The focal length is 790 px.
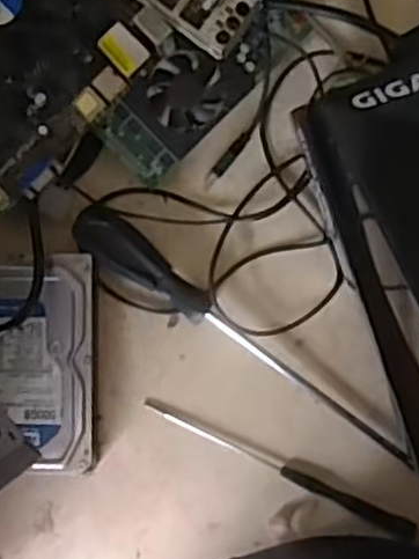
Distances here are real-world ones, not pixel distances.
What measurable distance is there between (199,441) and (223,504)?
45 mm

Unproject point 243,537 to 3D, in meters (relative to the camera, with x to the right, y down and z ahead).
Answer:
(0.023, 0.172, 0.526)

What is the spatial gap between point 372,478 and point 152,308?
0.592 feet

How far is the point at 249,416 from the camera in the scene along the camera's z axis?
52.6cm

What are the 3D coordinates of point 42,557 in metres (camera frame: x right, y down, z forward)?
(-0.115, 0.191, 0.531)

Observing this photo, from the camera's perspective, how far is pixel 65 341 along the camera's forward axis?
50.7cm

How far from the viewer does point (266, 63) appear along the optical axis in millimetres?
498

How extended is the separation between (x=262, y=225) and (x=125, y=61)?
0.14m

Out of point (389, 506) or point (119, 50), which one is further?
point (389, 506)

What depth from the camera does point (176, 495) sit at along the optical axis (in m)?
0.53

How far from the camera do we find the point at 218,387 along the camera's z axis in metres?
0.53

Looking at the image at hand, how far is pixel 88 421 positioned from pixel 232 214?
16.4 centimetres

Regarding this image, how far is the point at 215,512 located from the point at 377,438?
0.385 ft

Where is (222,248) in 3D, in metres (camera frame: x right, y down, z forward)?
(0.008, -0.020, 0.525)

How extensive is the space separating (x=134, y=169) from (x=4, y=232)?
94 millimetres

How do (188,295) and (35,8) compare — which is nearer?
(35,8)

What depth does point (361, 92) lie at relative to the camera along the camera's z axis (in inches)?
16.32

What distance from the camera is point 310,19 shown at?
50.0cm

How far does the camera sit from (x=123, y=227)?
0.50 meters

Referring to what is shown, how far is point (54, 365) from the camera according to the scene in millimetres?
508

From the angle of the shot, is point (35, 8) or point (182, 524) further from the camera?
point (182, 524)
